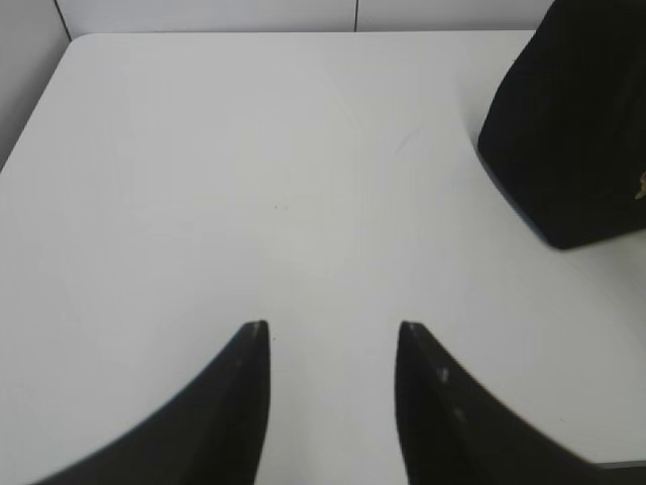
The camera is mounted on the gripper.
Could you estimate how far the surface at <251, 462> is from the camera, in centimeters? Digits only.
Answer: 10
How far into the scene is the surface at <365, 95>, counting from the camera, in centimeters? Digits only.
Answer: 53
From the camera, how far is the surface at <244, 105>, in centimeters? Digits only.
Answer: 51
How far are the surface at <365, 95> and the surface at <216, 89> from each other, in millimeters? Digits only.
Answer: 159
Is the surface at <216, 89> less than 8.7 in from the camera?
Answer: no
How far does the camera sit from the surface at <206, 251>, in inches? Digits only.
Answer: 15
